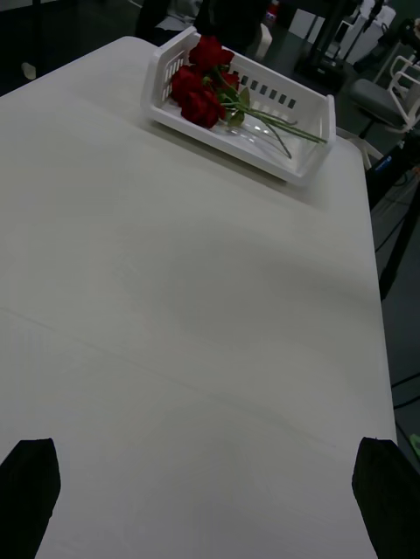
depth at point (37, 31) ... 164.9 centimeters
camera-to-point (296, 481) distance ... 34.8 centimeters
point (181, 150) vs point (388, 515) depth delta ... 56.8 centimeters
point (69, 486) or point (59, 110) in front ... Point (69, 486)
